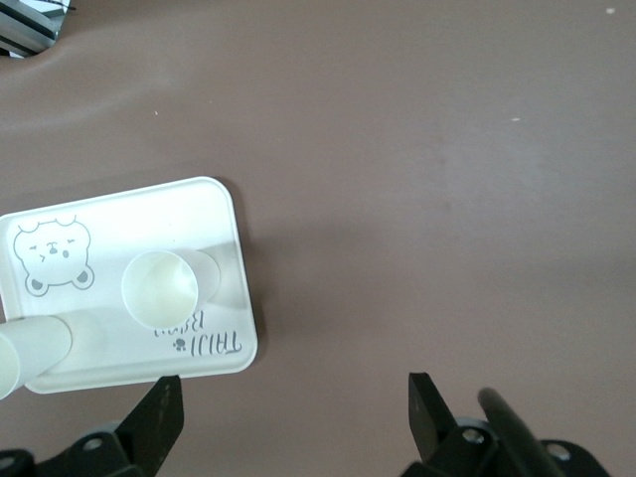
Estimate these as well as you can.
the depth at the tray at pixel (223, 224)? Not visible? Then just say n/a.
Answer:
~427 mm
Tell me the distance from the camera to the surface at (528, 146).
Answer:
~381 mm
